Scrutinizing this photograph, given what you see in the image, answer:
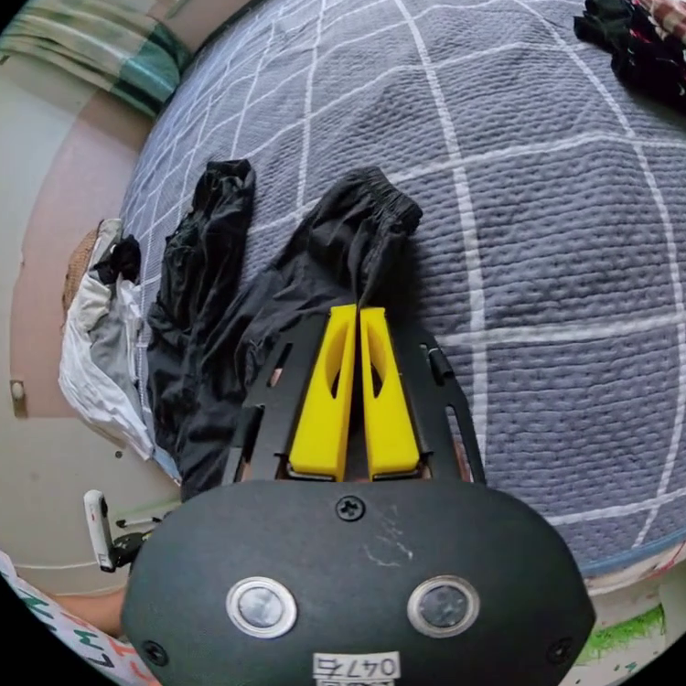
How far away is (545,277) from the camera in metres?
0.156

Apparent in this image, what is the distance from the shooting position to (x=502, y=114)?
0.502 ft

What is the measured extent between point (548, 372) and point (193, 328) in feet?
1.552

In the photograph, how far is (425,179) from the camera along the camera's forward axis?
8.14 inches

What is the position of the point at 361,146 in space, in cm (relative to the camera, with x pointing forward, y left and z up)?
(24.4, -1.8, 22.9)

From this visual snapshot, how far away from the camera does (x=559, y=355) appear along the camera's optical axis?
0.509ft

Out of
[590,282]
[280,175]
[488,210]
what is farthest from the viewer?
[280,175]

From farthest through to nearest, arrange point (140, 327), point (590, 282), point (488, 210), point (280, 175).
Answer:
point (140, 327) → point (280, 175) → point (488, 210) → point (590, 282)

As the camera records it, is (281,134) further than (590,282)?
Yes

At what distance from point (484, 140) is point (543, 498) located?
0.338 m

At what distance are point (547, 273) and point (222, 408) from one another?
1.377ft

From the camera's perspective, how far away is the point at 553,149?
0.134m

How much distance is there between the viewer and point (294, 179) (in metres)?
0.303

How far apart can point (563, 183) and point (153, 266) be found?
0.829 m

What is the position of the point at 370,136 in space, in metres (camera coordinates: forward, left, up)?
(0.237, -0.028, 0.241)

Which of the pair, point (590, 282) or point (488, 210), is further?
point (488, 210)

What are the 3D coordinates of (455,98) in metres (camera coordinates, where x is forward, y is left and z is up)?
(0.176, -0.117, 0.263)

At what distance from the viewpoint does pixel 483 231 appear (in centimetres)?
18.3

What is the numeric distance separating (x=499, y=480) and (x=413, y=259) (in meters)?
0.215

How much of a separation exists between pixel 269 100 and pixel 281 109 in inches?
3.18

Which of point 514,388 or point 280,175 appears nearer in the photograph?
point 514,388

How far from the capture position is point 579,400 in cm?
14.5

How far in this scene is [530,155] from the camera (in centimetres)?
14.9
